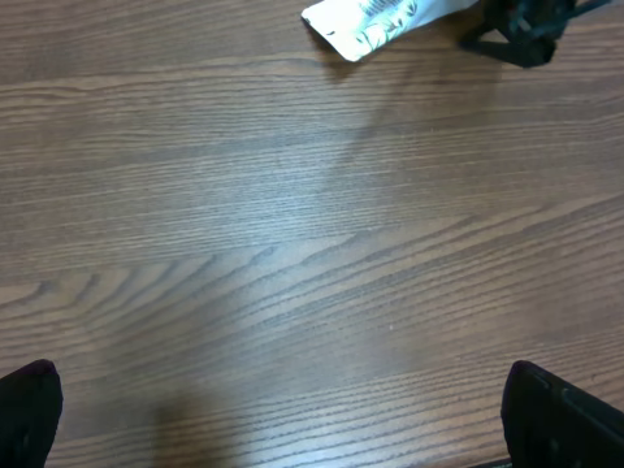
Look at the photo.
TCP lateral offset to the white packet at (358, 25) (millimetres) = right: 71
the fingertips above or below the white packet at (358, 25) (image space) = below
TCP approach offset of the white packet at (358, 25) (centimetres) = 32.8
